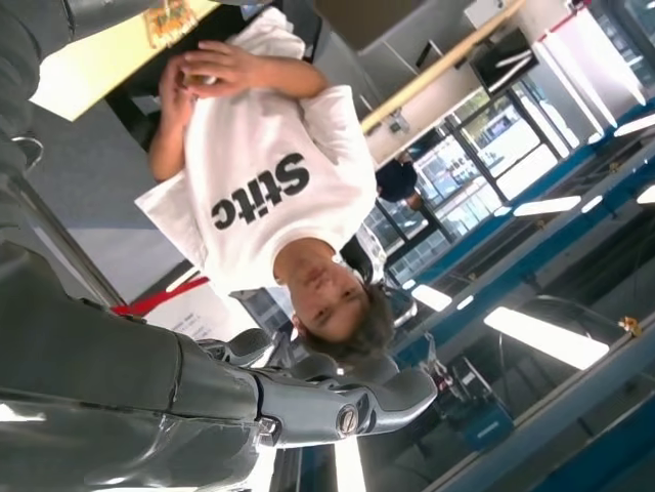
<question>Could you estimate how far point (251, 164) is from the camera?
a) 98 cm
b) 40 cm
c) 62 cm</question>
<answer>a) 98 cm</answer>
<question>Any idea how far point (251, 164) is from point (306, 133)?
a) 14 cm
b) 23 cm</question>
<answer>a) 14 cm</answer>
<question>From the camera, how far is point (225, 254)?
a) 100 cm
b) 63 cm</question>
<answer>a) 100 cm</answer>
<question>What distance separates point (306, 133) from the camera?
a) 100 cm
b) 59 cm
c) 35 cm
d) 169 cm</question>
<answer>a) 100 cm</answer>
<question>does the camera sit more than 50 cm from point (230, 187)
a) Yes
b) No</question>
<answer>a) Yes</answer>
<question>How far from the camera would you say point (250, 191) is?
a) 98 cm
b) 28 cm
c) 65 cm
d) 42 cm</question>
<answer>a) 98 cm</answer>
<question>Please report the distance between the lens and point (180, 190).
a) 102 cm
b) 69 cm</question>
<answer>a) 102 cm</answer>
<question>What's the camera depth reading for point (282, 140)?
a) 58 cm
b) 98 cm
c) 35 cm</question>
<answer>b) 98 cm</answer>
